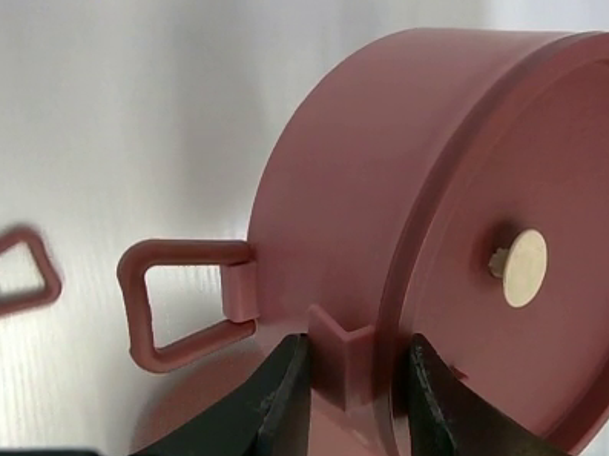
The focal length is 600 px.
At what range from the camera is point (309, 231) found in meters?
0.150

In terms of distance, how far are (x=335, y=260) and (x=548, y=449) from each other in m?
0.073

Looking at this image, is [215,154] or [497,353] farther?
[215,154]

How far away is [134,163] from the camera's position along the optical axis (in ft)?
1.017

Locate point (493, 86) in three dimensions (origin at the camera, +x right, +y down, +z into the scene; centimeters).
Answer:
(4.0, -3.0, 12.8)

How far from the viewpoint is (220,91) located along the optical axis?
0.326 m

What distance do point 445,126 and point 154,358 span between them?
10.1 centimetres

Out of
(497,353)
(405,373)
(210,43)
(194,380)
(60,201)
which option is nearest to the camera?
(405,373)

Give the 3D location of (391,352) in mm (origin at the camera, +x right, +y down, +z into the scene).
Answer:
(19, 27, 128)

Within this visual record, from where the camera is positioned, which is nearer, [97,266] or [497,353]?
[497,353]

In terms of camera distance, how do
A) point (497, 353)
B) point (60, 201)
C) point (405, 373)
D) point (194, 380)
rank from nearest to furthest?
point (405, 373)
point (497, 353)
point (60, 201)
point (194, 380)

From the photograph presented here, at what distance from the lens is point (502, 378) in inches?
7.01

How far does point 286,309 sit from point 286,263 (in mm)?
13

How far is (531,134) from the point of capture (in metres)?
0.149

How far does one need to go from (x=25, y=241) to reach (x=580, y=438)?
0.252 m

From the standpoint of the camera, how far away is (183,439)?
0.084 m

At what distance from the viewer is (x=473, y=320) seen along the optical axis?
6.27 inches

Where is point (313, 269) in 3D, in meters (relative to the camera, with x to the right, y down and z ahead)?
(0.002, 0.010, 0.147)

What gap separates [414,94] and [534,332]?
86 mm

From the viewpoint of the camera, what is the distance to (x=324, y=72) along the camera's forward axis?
356 millimetres

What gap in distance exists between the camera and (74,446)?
0.318m

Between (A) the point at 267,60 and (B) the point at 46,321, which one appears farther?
(A) the point at 267,60

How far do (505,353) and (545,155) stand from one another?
0.060 m
